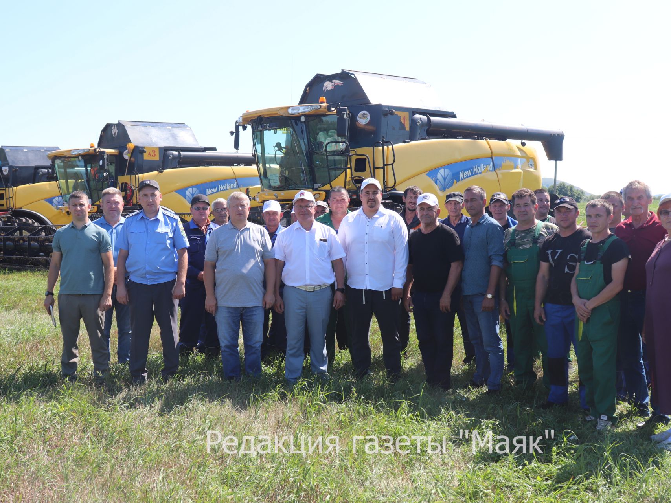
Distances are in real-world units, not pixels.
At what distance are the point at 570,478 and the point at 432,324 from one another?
196 cm

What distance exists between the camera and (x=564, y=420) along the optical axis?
4580 mm

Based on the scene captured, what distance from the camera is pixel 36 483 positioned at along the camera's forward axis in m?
3.38

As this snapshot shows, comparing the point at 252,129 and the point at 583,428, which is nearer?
the point at 583,428

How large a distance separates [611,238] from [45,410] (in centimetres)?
436

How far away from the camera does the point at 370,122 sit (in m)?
10.7

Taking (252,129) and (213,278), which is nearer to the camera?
(213,278)

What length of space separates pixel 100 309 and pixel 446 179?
731cm

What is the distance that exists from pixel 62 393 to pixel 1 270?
11.1m

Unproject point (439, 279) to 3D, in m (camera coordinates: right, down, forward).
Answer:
(0.92, 0.24, 5.22)

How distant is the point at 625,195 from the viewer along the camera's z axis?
4.75 meters

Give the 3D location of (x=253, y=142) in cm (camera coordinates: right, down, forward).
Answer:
(-149, -199, 1085)

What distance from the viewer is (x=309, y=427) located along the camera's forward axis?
4219mm

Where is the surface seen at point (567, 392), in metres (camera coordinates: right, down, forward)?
(1.90, 1.15, 4.84)

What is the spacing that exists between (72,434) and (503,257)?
366 centimetres

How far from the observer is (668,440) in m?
3.98

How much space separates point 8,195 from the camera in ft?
62.3

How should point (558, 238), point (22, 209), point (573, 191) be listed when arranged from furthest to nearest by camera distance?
point (573, 191) → point (22, 209) → point (558, 238)

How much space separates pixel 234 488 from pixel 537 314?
2.79m

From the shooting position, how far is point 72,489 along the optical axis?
330 cm

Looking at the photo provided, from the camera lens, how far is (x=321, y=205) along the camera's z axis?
630 cm

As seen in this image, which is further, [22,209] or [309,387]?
[22,209]

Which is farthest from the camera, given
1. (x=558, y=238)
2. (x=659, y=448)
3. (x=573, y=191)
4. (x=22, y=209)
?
(x=573, y=191)
